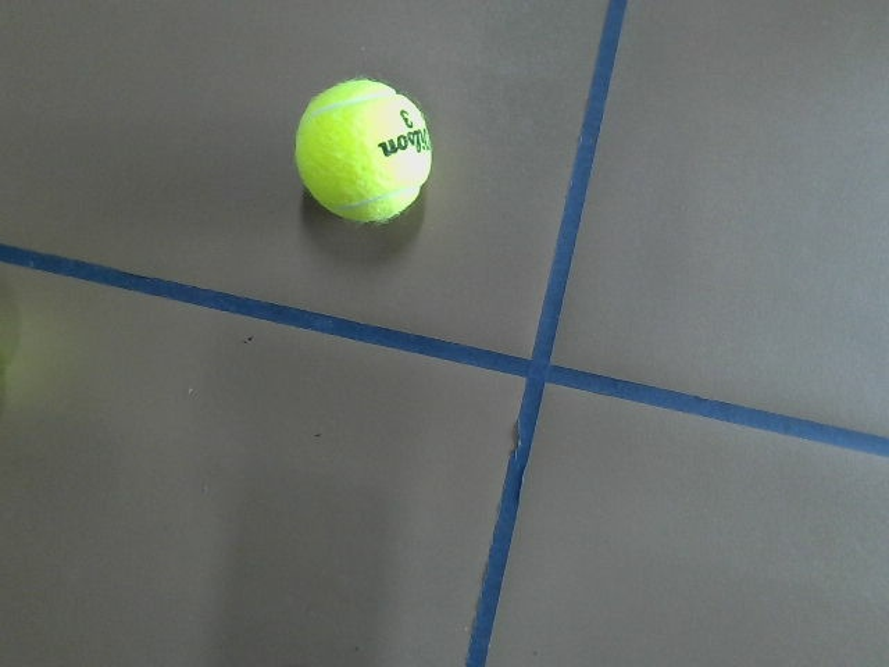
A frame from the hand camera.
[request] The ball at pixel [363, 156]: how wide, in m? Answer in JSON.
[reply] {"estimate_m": 0.065}
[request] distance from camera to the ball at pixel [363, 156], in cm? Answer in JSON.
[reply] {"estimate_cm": 29.7}
